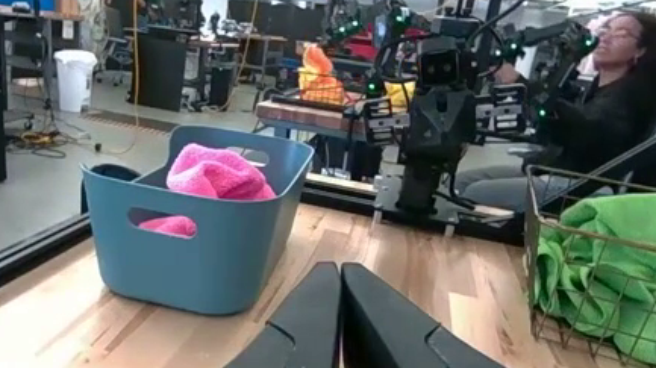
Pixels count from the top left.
When the surface at [485, 286] and the surface at [21, 59] are compared by distance to the camera, the closer is the surface at [485, 286].
The scene depth at the surface at [56, 121] is 4.8 meters.
Of the pair the surface at [561, 306] and the surface at [218, 303], the one farther out is the surface at [561, 306].
The scene depth at the surface at [103, 155] is 4.0 meters.
The camera sees the surface at [178, 103] at a depth of 5.5 meters.
